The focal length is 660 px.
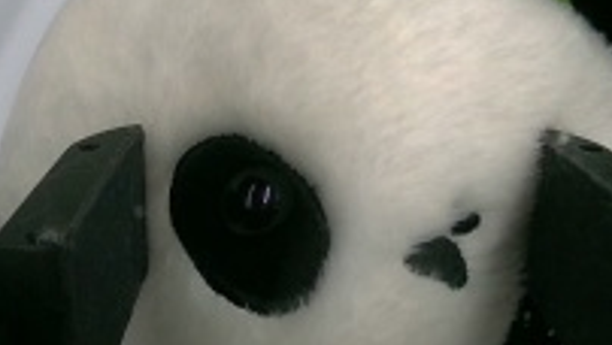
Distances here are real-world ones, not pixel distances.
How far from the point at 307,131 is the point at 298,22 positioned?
0.015m

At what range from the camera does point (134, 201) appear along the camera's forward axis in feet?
0.306

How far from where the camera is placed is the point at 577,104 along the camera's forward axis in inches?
3.65

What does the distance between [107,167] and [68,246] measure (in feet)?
0.062

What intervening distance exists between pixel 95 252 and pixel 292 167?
0.029 meters

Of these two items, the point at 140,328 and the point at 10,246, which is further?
the point at 140,328

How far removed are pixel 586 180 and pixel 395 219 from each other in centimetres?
2.4

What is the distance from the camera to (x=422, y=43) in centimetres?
8.7

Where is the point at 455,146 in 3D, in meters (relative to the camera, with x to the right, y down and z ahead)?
(0.020, -0.003, 0.087)

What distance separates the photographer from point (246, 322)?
0.310 feet

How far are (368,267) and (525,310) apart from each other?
0.024m

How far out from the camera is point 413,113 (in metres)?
0.086

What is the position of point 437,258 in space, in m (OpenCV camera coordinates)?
(0.017, 0.011, 0.089)

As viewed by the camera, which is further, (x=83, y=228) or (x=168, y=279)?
(x=168, y=279)

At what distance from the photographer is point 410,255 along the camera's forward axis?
0.291ft

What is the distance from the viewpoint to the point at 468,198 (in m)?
0.088

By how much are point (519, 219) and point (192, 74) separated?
0.050m

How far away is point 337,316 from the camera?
9.0cm

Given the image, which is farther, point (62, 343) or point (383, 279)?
point (383, 279)

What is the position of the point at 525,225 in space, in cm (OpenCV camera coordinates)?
(3.0, 0.7, 9.2)

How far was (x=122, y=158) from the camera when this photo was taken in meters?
0.088
